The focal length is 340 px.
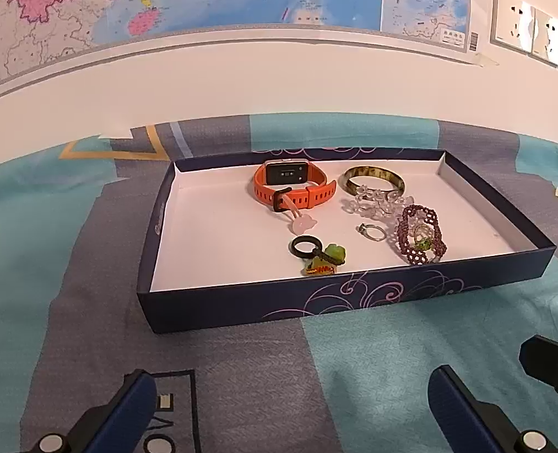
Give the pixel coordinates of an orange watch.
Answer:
(294,185)

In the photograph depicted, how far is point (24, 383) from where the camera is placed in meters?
0.141

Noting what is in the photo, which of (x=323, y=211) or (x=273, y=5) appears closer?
(x=323, y=211)

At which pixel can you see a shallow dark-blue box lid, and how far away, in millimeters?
(343, 298), 186 millimeters

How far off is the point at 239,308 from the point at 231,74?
0.298 meters

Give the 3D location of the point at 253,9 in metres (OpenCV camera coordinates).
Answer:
(-0.031, -0.251, 0.331)

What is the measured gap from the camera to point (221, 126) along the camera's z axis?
0.383 metres

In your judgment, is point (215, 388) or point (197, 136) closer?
point (215, 388)

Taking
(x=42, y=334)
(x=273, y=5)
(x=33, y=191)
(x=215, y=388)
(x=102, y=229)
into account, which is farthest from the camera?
(x=33, y=191)

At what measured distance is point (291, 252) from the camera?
0.780 feet

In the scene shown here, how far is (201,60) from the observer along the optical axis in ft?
1.166

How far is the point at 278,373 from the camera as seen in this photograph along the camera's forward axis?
159mm

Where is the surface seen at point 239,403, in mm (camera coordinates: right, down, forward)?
(-19, 83, 145)

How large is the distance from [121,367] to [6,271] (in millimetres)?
175

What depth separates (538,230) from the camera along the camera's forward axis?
0.724 feet

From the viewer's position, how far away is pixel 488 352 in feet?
0.535

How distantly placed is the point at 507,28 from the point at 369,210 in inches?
15.45

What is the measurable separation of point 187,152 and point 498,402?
1.266 ft

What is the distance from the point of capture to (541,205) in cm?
31.9

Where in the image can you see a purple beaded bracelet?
(423, 234)

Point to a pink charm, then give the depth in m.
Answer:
(303,222), 0.257 m

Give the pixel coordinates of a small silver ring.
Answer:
[371,233]

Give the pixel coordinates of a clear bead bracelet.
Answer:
(371,204)
